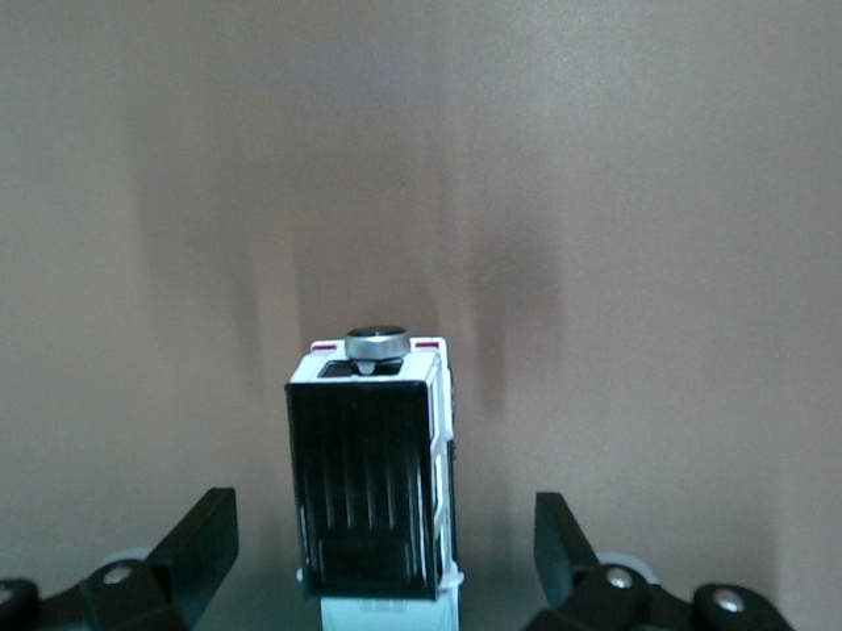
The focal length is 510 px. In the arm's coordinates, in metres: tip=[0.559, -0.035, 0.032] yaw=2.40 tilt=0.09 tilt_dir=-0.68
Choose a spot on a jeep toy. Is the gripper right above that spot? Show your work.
Jeep toy: at (375, 473)
Going straight down, the gripper lands at: (390, 502)
Error right in the picture ≈ 0.000 m
Error up in the picture ≈ 0.022 m
Picture right, in the arm's axes = (cos(yaw), sin(yaw)) = (cos(2.40), sin(2.40)) = (-0.737, 0.675)
Picture up, in the arm's axes = (-sin(yaw), cos(yaw)) = (-0.675, -0.737)
Move = error right × picture right + error up × picture up = 0.000 × (-0.737, 0.675) + 0.022 × (-0.675, -0.737) = (-0.015, -0.016) m
New position = tip + move = (0.559, -0.035) + (-0.015, -0.016) = (0.544, -0.051) m
Distance to move = √((-0.015)² + (-0.016)²) = 0.022 m
Lined up (within 0.02 m)? 0.022 ≥ 0.02, so no
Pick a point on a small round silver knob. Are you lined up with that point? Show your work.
Small round silver knob: at (378, 346)
Going straight down, the gripper lands at: (390, 502)
Error right in the picture ≈ 0.000 m
Error up in the picture ≈ 0.054 m
Picture right, in the arm's axes = (cos(yaw), sin(yaw)) = (cos(2.40), sin(2.40)) = (-0.737, 0.675)
Picture up, in the arm's axes = (-sin(yaw), cos(yaw)) = (-0.675, -0.737)
Move = error right × picture right + error up × picture up = 0.000 × (-0.737, 0.675) + 0.054 × (-0.675, -0.737) = (-0.036, -0.040) m
New position = tip + move = (0.559, -0.035) + (-0.036, -0.040) = (0.523, -0.075) m
Distance to move = √((-0.036)² + (-0.040)²) = 0.054 m
Lined up (within 0.02 m)? 0.054 ≥ 0.02, so no
